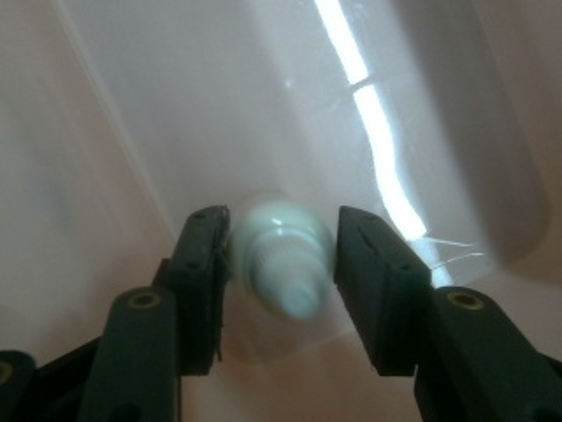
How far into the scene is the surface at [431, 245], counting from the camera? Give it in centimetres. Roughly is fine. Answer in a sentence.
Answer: The distance from the camera to the surface at [431, 245] is 16 centimetres.
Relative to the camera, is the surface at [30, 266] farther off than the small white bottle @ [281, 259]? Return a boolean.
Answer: true
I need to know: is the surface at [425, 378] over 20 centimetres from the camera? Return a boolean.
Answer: false
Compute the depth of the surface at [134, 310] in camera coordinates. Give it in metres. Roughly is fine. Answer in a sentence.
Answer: The camera is separated from the surface at [134, 310] by 0.06 metres.
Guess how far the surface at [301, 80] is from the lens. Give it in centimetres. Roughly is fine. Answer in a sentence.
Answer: The range from the camera to the surface at [301, 80] is 15 centimetres.
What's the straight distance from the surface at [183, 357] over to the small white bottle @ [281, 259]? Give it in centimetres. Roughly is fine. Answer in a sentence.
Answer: Taking depth into account, the surface at [183, 357] and the small white bottle @ [281, 259] are 3 centimetres apart.
